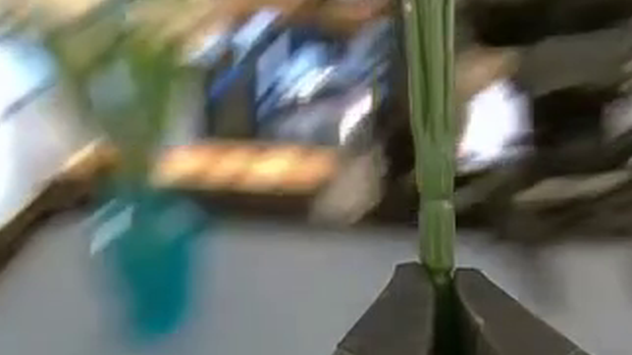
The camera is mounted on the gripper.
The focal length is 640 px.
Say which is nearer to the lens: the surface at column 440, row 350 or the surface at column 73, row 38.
The surface at column 440, row 350.

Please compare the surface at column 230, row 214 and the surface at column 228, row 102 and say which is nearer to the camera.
The surface at column 230, row 214.

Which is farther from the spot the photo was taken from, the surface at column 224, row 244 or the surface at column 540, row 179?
The surface at column 224, row 244.

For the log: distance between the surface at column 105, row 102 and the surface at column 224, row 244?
Roughly 25.9 centimeters.

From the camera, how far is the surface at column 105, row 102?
Roughly 43.8 centimeters.

